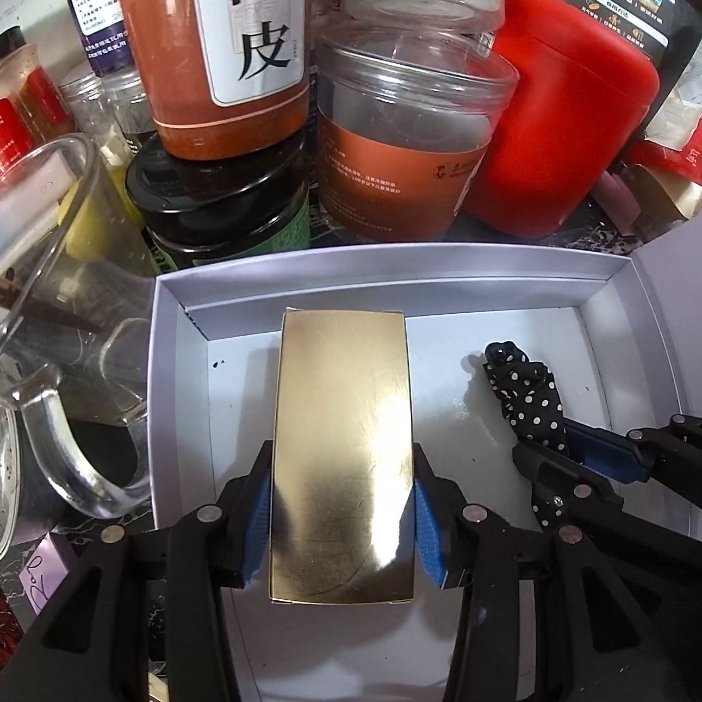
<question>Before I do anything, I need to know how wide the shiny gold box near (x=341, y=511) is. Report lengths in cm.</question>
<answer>roughly 4.3 cm</answer>
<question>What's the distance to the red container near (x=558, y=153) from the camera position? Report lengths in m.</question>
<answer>Looks like 0.114 m.</answer>
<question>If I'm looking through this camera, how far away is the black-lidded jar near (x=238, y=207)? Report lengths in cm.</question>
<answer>Estimated at 10.1 cm.</answer>
